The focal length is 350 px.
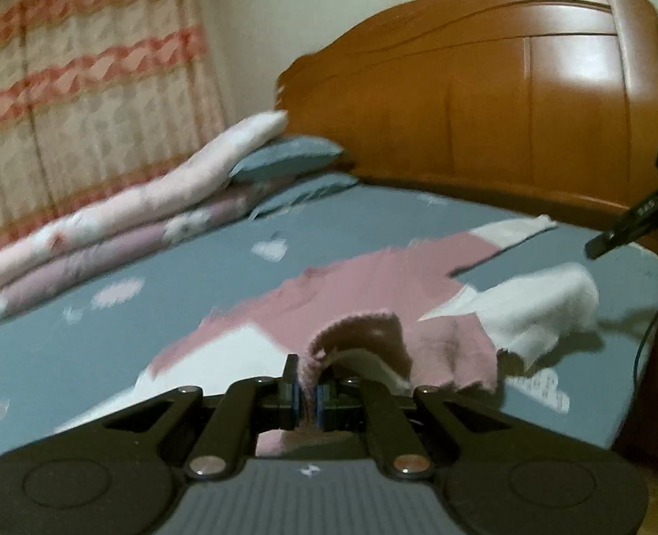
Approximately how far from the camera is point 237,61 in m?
2.121

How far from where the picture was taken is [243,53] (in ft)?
6.629

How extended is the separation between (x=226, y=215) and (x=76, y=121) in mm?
1691

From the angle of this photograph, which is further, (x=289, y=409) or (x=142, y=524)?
(x=289, y=409)

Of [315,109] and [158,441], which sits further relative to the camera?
[315,109]

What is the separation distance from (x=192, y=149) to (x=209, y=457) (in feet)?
8.364

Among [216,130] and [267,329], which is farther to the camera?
[216,130]

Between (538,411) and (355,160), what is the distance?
3.789 ft

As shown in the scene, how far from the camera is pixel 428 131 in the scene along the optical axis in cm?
96.1

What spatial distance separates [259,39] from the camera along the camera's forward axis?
181.2 centimetres

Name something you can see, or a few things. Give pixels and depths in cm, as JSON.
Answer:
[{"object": "wooden headboard", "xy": [476, 107], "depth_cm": 80.1}, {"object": "lifted white cloth", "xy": [546, 312], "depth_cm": 30.2}, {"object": "patterned curtain", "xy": [58, 84], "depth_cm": 156.3}]

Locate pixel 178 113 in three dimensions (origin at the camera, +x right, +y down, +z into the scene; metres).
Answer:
(-1.050, -1.110, 2.136)

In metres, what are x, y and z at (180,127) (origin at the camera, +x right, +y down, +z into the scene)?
(-1.038, -1.009, 2.169)

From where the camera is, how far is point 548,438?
0.062 m

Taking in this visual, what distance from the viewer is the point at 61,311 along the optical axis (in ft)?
2.294

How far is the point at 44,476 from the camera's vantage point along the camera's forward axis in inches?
1.63

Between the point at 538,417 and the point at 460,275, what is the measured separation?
12.23 inches

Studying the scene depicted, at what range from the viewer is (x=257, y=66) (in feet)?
6.394
